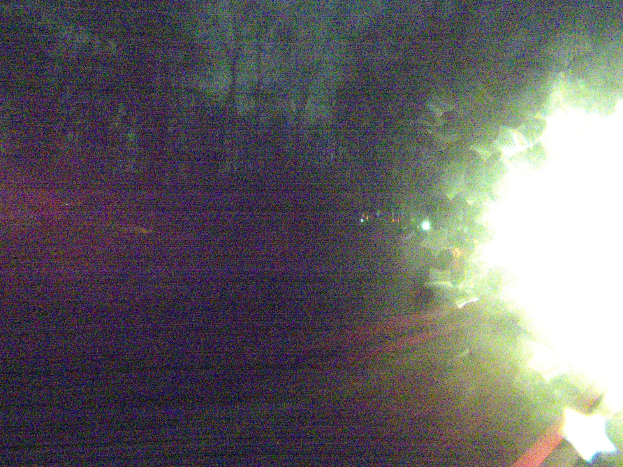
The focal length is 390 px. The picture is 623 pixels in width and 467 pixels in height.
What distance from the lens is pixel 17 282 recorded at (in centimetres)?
356

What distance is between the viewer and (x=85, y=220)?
163 inches

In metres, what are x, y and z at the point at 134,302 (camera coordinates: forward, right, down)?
(17.94, -8.16, 3.06)

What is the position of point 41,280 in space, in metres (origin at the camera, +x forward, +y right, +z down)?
(3.49, -2.43, 0.41)

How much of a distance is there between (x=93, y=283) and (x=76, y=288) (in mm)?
285

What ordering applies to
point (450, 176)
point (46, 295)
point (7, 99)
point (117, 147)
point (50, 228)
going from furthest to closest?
1. point (450, 176)
2. point (117, 147)
3. point (7, 99)
4. point (50, 228)
5. point (46, 295)

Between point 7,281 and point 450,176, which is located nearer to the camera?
point 7,281

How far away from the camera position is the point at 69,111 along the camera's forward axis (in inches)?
187

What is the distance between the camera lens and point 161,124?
15.4 feet

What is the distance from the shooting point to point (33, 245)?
355 cm

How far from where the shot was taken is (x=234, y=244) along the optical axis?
659 centimetres

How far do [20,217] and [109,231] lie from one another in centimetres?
76

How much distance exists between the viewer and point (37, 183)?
373 cm

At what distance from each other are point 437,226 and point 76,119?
9.98 meters

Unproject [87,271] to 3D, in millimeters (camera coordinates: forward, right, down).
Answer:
(4079, -2356, 387)

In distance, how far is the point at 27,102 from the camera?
4.26m

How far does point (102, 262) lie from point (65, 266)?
492mm

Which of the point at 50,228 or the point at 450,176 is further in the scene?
the point at 450,176

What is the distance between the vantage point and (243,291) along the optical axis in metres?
8.65

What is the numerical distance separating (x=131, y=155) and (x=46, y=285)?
1.86 metres

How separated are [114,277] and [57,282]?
0.59 meters

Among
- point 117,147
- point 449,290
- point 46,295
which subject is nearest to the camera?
point 46,295

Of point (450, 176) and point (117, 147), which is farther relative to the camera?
point (450, 176)
